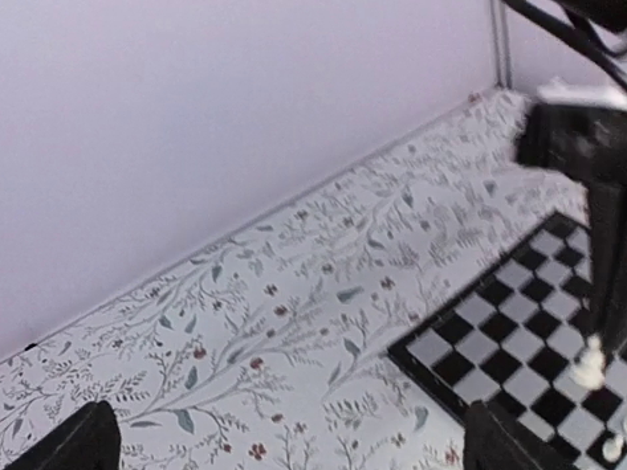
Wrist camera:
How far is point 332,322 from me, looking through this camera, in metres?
About 0.492 metres from the camera.

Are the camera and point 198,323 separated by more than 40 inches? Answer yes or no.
No.

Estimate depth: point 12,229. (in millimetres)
507 millimetres or so.

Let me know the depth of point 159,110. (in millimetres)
About 547 millimetres from the camera.

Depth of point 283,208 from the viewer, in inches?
I'd say 27.1 inches.

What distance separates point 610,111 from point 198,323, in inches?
Close to 19.6 inches.

